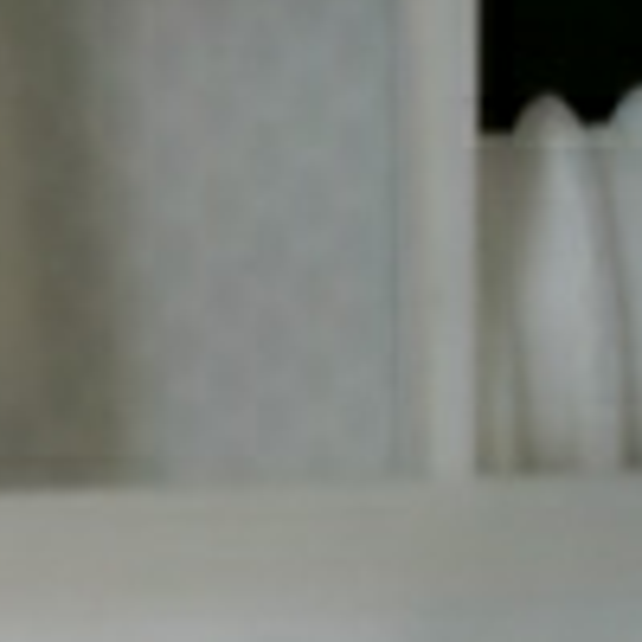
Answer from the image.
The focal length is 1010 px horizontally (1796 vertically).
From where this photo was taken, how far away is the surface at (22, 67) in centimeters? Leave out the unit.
12.4

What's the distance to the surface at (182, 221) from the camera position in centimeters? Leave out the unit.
12.8

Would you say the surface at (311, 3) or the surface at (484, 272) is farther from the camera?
surface at (311, 3)

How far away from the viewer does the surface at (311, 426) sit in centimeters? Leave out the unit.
13.4

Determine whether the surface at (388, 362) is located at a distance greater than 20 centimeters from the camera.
nope

